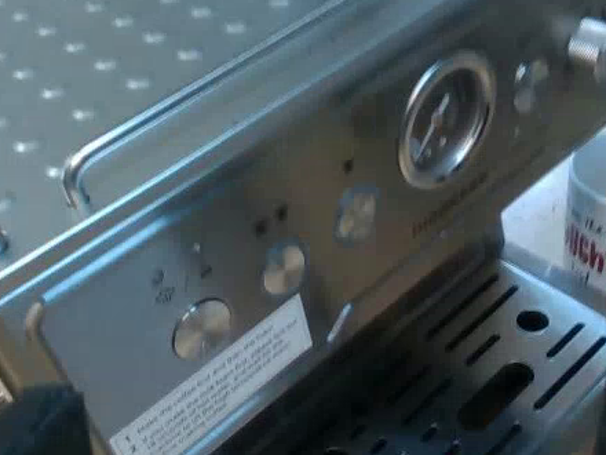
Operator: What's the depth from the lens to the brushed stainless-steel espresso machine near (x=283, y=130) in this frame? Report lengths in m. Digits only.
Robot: 0.22
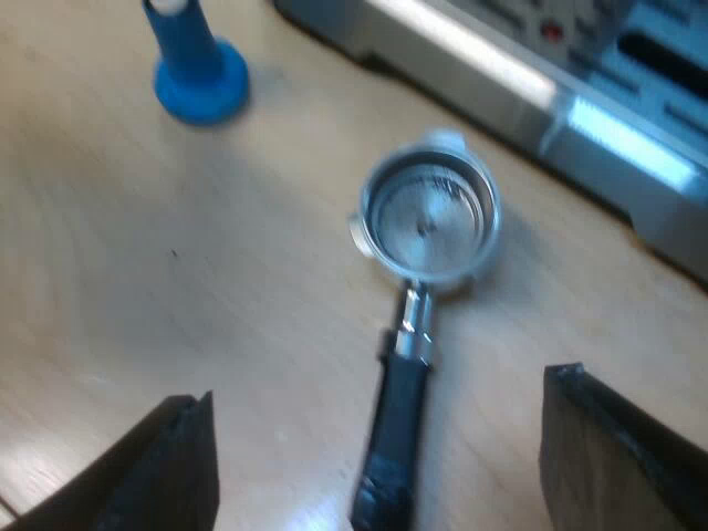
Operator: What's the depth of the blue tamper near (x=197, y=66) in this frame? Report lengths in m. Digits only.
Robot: 0.34
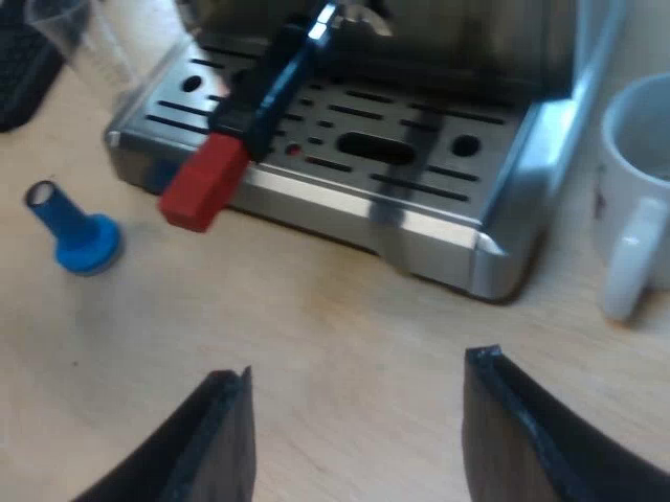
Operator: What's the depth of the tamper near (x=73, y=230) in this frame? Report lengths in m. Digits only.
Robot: 0.47
